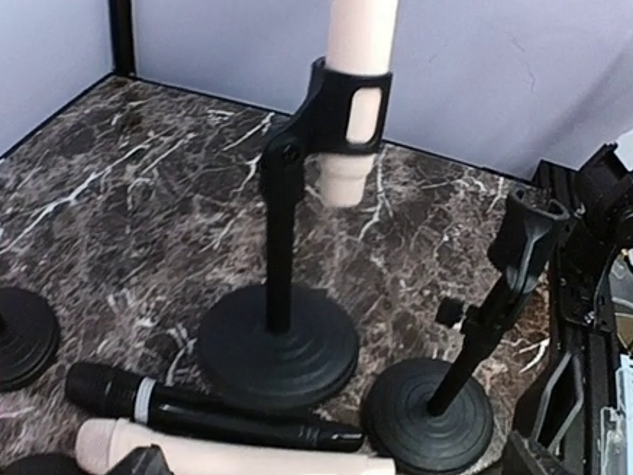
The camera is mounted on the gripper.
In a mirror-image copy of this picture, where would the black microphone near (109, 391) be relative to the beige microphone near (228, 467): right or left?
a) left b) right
b
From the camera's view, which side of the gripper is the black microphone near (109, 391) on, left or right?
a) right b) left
b
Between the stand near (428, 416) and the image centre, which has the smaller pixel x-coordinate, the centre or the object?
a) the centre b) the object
a
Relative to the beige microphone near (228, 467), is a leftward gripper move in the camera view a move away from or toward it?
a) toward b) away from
a
